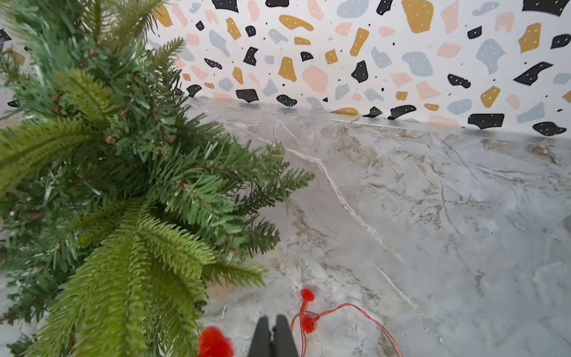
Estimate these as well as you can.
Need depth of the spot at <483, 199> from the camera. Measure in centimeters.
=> ~45.0 cm.
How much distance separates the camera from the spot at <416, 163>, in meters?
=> ~0.504 m.
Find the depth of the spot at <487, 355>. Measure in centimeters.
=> ~33.3 cm.
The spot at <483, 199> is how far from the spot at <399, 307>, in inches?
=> ~8.7 in.
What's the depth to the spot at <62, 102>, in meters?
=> ~0.150 m.
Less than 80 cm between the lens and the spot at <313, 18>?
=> Yes.
